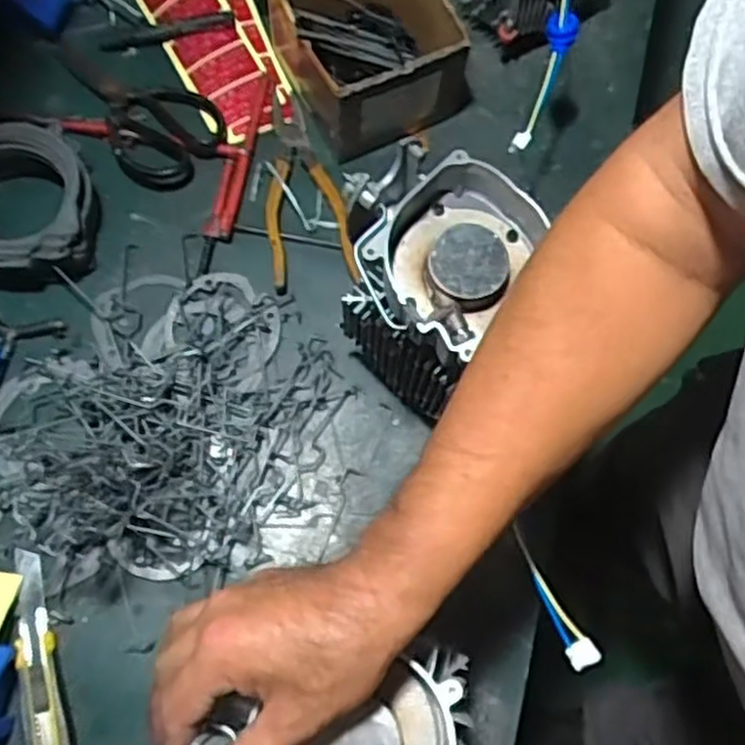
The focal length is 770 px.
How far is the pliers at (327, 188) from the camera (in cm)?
70.5
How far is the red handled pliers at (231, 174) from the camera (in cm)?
71.1
